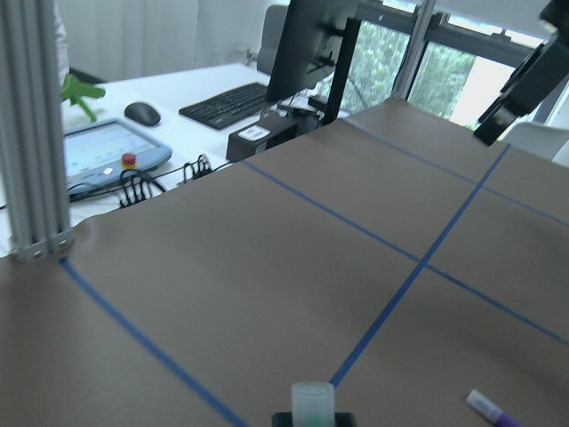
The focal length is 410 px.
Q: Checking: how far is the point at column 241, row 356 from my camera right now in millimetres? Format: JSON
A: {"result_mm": 459}
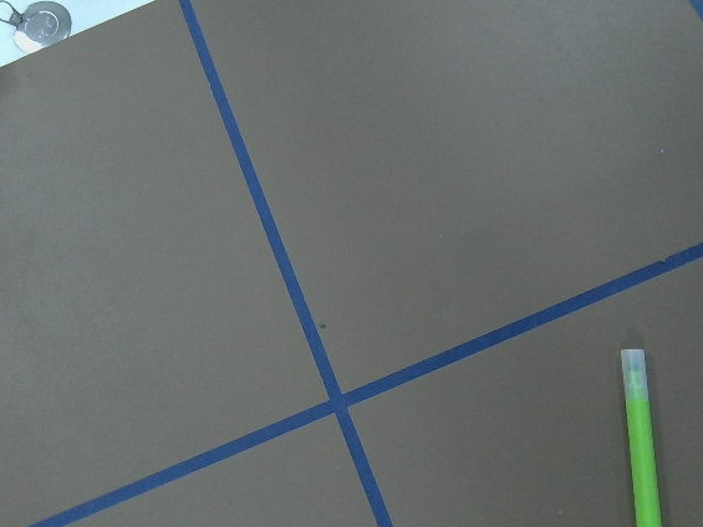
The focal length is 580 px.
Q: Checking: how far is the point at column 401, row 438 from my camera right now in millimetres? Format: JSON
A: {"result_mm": 429}
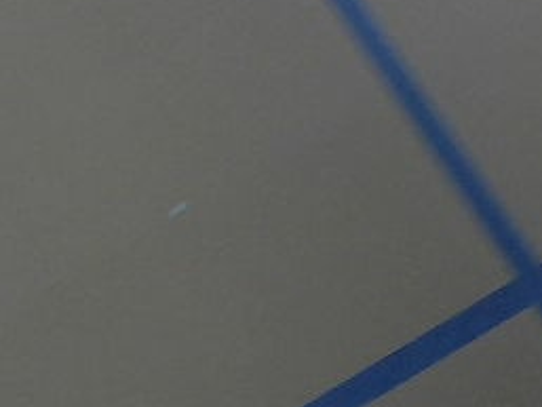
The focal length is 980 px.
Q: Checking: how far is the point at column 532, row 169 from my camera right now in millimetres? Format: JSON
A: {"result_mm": 338}
